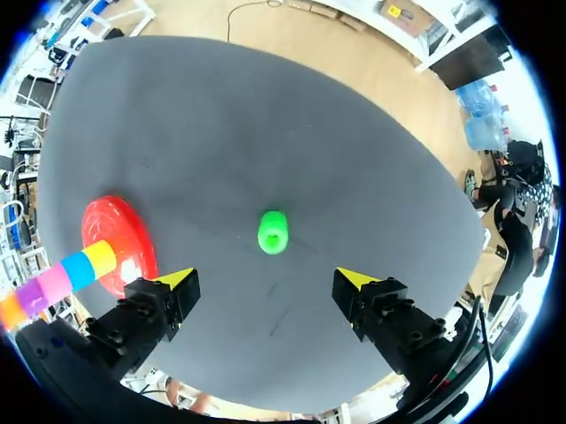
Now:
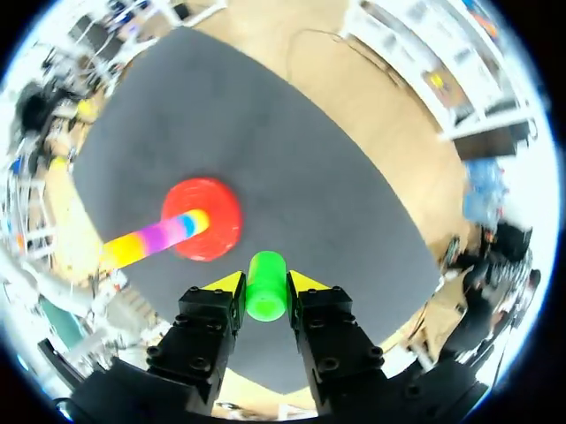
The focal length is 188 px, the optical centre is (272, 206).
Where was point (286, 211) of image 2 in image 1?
[197, 209]
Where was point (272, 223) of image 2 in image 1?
[187, 235]
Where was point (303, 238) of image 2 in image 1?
[242, 247]
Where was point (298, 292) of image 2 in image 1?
on the gripper
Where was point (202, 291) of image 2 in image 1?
on the gripper
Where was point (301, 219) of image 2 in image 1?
[225, 216]
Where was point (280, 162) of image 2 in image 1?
[169, 134]
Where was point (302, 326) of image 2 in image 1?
on the gripper
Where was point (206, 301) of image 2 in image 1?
on the gripper
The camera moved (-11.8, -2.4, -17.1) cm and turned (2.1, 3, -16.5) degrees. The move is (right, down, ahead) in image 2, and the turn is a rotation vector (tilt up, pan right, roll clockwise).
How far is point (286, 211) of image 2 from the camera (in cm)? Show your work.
Match in image 1: (197, 209)
Lens distortion: small
Without the rotation = (197, 209) rotated by (-2.1, -3, 16.5) degrees = (187, 193)
Shift in x = 187 - 286 = -99 px
Pixels from centre = 187 - 272 = -85 px
Depth = (focal length * move right - pixels from centre * move ahead) / shift = (188 * (-11.8) - (-85) * (-17.1)) / (-99) = (-2218.4 - 1453.5) / (-99) = -3671.9 / (-99) = 37.1 cm
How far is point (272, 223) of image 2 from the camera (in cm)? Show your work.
Match in image 1: (187, 235)
Lens distortion: too large to triangulate
Depth: about 36.7 cm
